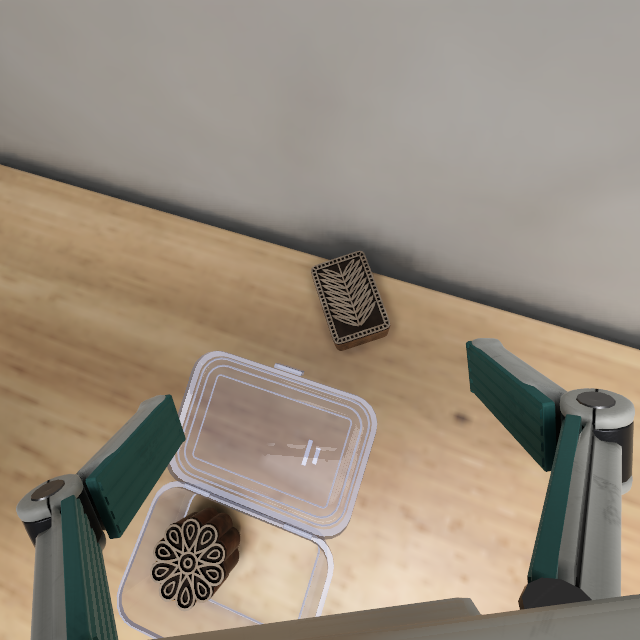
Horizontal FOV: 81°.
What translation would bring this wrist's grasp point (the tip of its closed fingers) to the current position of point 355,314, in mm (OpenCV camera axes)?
(25, -38, 94)

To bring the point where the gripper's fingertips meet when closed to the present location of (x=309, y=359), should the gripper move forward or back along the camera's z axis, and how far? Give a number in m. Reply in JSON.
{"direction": "forward", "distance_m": 0.121}

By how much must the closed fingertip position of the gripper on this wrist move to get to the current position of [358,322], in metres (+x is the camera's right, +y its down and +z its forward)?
(0.027, -0.032, 0.093)

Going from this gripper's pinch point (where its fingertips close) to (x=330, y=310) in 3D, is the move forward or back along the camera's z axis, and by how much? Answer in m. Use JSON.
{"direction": "forward", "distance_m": 0.098}

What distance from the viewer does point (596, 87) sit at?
116 millimetres

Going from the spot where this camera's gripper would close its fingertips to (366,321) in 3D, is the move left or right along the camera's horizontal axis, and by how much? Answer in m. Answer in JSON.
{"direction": "right", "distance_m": 0.033}

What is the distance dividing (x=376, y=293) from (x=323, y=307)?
0.127 ft

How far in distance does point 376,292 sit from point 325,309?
3.8 cm

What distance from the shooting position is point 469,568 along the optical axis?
0.806 ft

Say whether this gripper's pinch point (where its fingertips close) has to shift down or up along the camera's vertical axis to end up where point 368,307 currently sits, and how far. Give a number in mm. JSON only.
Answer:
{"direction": "up", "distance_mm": 43}

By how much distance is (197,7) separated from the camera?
0.452ft

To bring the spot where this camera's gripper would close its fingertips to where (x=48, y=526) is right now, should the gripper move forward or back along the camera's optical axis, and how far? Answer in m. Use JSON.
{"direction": "back", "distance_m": 0.060}

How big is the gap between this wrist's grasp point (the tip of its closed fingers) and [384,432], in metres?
0.122

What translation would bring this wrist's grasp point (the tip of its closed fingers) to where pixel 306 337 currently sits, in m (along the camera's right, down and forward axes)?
(-0.011, -0.020, 0.125)

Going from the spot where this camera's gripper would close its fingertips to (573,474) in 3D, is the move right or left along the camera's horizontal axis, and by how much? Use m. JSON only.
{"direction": "right", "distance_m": 0.056}

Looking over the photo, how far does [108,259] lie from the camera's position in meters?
0.330

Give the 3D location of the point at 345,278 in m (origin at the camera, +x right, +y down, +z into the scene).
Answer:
(0.019, -0.030, 0.273)

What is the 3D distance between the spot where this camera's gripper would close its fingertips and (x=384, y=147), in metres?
0.118

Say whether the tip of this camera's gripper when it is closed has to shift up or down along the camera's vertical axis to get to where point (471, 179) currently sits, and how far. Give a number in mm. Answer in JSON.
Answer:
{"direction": "up", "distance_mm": 99}

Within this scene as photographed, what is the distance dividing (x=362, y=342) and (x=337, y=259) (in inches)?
2.52
